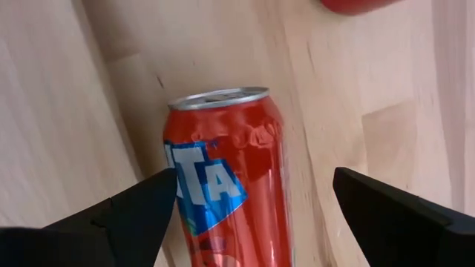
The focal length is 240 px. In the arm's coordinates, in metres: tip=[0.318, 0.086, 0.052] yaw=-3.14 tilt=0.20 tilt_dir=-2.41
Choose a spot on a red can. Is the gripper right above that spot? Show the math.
Red can: pixel (223, 133)
Spot straight below the gripper: (258, 176)
Error right in the image: about -0.016 m
Error up in the image: about 0.020 m
Image right, in the arm's axes = (cos(yaw), sin(yaw)) = (cos(-3.14), sin(-3.14)) = (-1.000, -0.002)
Image up, in the arm's axes = (-sin(yaw), cos(yaw)) = (0.002, -1.000)
Move = error right * image right + error up * image up = -0.016 * (-1.000, -0.002) + 0.020 * (0.002, -1.000) = (0.016, -0.020) m
Target = tip + move = (0.318, 0.086) + (0.016, -0.020) = (0.334, 0.066) m
Length of the move = sqrt(0.016^2 + (-0.020)^2) = 0.026 m
Lined up (within 0.02 m)? 0.026 >= 0.02, so no
